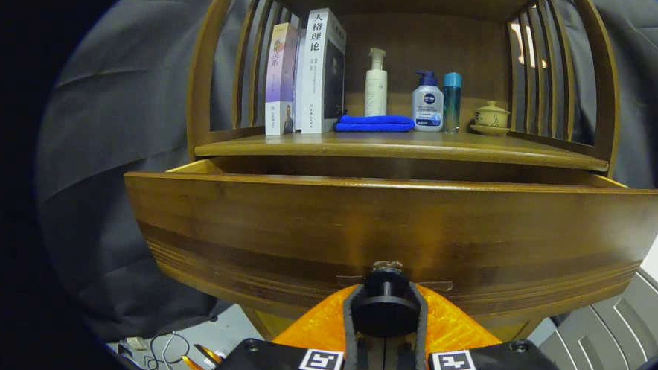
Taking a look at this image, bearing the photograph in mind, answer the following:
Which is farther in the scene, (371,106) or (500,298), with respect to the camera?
(371,106)

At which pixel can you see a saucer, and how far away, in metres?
(490, 129), 0.386 metres

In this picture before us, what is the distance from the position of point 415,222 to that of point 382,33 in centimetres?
57.3

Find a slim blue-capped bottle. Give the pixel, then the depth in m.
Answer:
(453,102), 0.396 m

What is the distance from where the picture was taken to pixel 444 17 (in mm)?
413

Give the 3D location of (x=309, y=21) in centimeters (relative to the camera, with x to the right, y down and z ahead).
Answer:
(-5.9, -32.2, 33.5)

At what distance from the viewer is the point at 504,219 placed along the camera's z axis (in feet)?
0.37

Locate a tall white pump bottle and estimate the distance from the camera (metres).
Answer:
(377,83), 0.429 metres

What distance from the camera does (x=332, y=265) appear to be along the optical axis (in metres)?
0.15

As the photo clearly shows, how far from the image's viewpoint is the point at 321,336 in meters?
0.09

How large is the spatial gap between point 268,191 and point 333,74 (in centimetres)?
36.8

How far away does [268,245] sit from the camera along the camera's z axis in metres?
0.16

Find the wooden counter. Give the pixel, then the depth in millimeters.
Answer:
(402, 145), 225 millimeters

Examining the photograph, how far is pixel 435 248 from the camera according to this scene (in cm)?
12.8

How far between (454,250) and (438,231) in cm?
1.9

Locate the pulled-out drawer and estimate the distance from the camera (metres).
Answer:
(397,227), 0.131 metres

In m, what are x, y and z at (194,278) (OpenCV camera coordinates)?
(-0.146, 0.104, 0.205)

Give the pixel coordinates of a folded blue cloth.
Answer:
(374, 123)

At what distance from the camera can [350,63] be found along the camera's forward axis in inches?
20.52

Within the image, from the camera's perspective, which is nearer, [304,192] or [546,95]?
[304,192]

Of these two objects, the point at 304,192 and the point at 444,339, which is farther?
the point at 304,192

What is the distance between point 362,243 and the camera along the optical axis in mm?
140

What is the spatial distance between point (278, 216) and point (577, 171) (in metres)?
0.31
